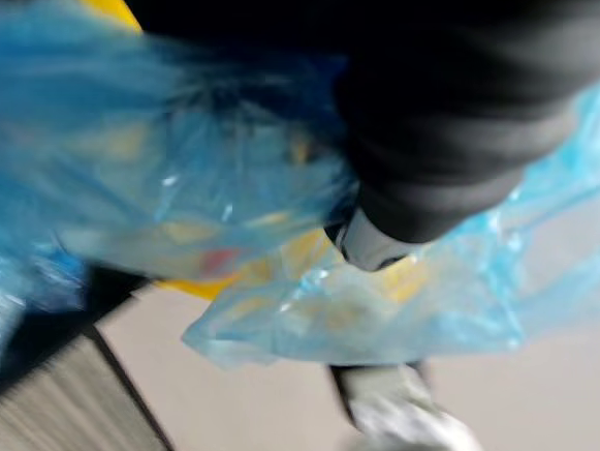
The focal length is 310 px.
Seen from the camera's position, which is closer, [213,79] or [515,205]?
[213,79]

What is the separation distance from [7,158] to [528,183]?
0.224 m

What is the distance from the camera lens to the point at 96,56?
0.093 meters

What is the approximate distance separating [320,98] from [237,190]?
36 millimetres

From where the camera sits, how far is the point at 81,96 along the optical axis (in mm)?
98

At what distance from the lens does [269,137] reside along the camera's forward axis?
8.1cm

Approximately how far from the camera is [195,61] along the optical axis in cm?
8.0

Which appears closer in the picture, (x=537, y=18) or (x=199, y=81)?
(x=537, y=18)

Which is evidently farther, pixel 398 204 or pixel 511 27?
pixel 398 204

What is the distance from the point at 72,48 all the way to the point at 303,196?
83 mm

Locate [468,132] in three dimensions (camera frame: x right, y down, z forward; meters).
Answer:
(0.026, -0.014, 0.048)

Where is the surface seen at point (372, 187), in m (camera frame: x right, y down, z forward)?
(0.015, -0.008, 0.062)

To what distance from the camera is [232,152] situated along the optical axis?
8.7 cm

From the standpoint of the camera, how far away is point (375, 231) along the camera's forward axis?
0.228 feet

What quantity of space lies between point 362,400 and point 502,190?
0.136 metres

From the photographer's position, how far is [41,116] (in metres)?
0.104

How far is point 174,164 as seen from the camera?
0.097 metres

